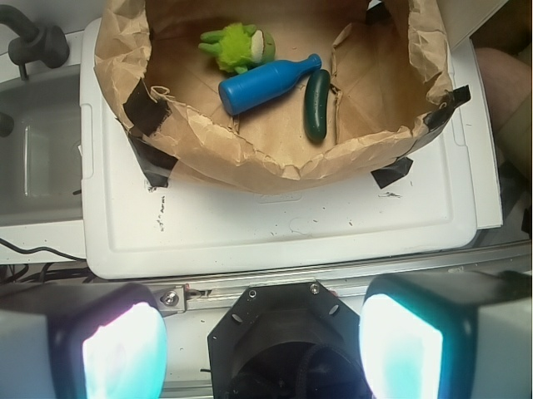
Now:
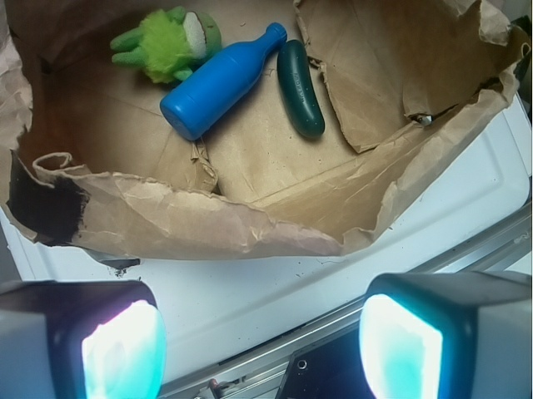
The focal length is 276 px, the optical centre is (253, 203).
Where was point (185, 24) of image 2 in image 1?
[253, 37]
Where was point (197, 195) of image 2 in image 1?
[223, 129]
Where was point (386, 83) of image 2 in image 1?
[383, 120]
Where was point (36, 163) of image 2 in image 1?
[152, 87]
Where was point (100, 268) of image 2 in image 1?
[140, 180]
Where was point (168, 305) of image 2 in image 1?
[176, 222]
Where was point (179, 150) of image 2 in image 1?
[221, 119]
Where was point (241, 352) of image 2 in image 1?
[214, 273]
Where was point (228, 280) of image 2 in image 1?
[223, 219]
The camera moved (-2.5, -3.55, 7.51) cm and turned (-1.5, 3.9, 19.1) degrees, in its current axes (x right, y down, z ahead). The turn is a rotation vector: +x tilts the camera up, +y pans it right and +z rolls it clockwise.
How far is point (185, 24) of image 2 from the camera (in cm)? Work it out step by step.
Same point in image 1: (253, 37)
Lens distortion: too large to triangulate
Depth by eye ≈ 17.6 cm
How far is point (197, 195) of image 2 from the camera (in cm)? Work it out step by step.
Same point in image 1: (223, 129)
Lens distortion: small
Corrected for the turn = (223, 129) rotated by (1.5, -3.9, -19.1) degrees = (180, 138)
Parallax in y = 138 − 195 = -57 px
Pixels from centre = 138 − 203 = -65 px
Depth = (focal length × move down − pixels from centre × move ahead) ÷ parallax = (276 × (-3.55) − (-65) × 7.51) ÷ (-57) = (-979.8 − (-488.15)) ÷ (-57) = -491.65 ÷ (-57) = 8.6 cm
